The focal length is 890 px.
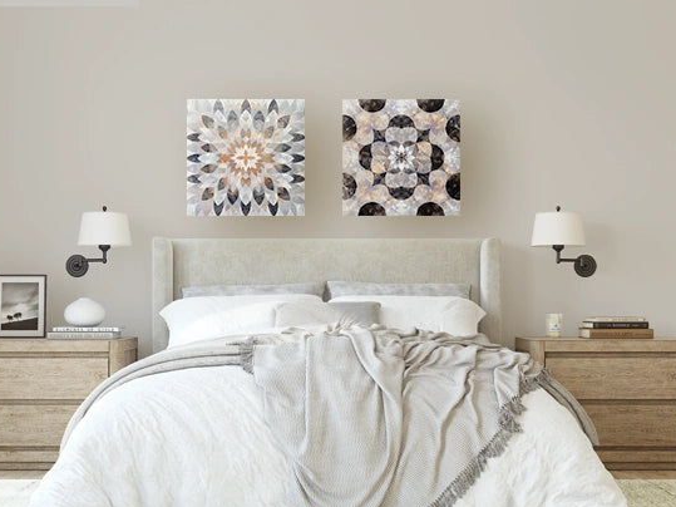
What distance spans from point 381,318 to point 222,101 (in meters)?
1.50

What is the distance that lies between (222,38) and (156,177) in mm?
871

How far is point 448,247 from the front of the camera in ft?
16.0

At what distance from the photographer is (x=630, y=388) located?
4477mm

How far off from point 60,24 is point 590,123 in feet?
9.98

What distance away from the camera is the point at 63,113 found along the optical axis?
4.98 meters

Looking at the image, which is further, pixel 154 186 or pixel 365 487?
pixel 154 186

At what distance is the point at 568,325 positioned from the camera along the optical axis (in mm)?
4984

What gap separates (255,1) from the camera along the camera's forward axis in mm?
5027

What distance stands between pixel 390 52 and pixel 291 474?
2.91 metres

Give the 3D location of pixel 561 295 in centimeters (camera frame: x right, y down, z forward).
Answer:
(125, 24, 500)

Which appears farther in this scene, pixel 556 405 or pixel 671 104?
pixel 671 104

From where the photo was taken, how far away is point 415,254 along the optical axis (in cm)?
488

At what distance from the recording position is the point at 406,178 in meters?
4.89

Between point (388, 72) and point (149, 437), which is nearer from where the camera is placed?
point (149, 437)

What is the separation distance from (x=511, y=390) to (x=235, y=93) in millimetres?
2679

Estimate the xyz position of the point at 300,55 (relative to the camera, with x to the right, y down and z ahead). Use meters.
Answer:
(-0.21, -1.11, 5.02)

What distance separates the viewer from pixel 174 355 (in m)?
3.29

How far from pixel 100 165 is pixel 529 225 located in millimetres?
2434

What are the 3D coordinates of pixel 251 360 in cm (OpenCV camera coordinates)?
(-31, 38, 316)

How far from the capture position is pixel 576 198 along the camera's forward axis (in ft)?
16.5
